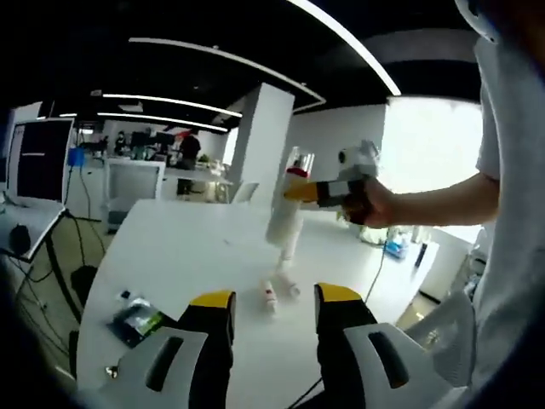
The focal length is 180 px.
[request] If you measured straight from the spot at (140, 109) to the spot at (335, 238) with a ruler, what would you get?
[reply] 601.9 centimeters.
[request] Which sits closer to the camera, the spot at (415, 126) or the spot at (350, 106), in this frame?
[reply] The spot at (415, 126).
[request] Depth estimate for the spot at (140, 109), please.
[reply] 371.3 centimeters.
